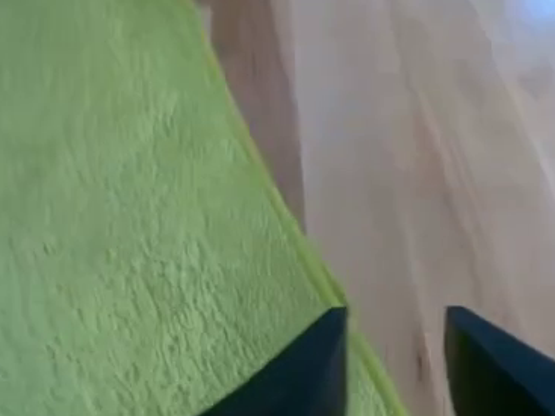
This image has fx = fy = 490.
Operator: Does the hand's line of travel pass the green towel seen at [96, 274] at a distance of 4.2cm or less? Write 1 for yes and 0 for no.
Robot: 0
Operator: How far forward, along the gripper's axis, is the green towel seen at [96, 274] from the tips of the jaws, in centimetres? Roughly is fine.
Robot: 6
